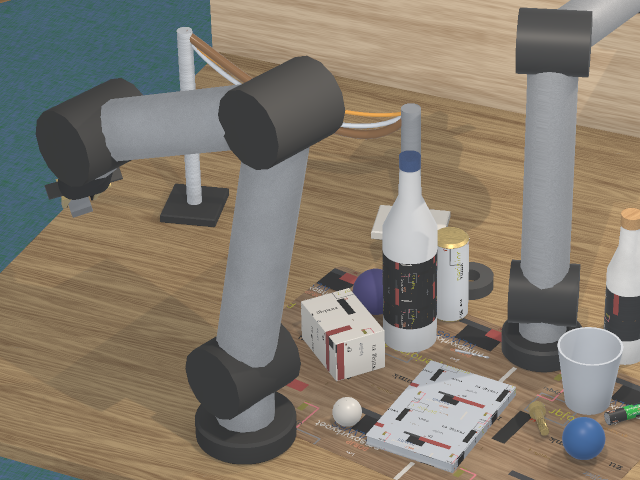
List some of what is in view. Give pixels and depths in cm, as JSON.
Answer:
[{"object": "ball", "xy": [583, 438], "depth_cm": 310.6}, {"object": "box", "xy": [343, 334], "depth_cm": 327.9}]

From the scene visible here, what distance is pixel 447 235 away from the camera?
335.4cm

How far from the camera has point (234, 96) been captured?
281.0 cm

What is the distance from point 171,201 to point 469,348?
0.579 metres

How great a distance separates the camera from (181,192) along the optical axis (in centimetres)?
368.8

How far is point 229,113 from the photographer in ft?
9.288

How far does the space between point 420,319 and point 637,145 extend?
661 mm

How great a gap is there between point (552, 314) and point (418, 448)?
0.281 meters

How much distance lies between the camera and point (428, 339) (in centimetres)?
334.9

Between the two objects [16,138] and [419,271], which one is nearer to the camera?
[419,271]

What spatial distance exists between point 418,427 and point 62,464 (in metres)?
0.478

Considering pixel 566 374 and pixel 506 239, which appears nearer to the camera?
pixel 566 374

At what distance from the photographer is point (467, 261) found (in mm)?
3364

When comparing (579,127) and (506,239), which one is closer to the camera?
(506,239)

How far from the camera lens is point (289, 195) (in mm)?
2895

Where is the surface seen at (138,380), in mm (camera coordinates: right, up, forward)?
(-253, -196, 3309)

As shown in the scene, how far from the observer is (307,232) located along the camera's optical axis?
11.854 ft

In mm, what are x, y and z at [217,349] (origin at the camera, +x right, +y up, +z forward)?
(-133, -142, 3084)
